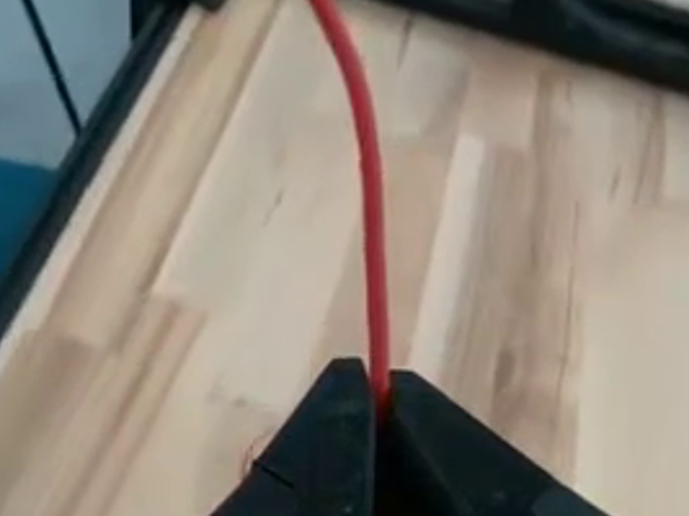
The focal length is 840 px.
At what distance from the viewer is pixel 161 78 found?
485mm

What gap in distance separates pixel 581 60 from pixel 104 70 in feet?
3.66

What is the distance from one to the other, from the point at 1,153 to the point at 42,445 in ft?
3.66

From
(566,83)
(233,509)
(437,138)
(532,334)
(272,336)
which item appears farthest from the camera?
(566,83)

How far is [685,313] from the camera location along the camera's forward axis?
465 millimetres

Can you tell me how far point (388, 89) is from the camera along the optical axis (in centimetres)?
51.9

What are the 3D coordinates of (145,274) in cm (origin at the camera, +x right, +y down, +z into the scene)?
(-9.9, 0.8, 40.8)

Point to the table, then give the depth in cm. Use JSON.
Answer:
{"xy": [269, 125], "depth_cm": 48.2}

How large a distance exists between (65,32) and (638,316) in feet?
4.40

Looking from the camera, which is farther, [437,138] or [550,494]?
[437,138]

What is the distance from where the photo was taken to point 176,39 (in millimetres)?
506

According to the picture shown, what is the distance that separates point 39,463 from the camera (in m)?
0.35

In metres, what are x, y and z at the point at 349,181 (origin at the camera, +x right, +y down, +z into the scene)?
(0.002, -0.043, 0.470)

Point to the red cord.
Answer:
[375,267]

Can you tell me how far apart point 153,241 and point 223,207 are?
0.140 feet

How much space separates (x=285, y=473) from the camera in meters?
0.07

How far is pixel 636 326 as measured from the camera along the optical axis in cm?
45.4

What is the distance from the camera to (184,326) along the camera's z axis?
39.7 centimetres

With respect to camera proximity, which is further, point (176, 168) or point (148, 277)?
point (176, 168)
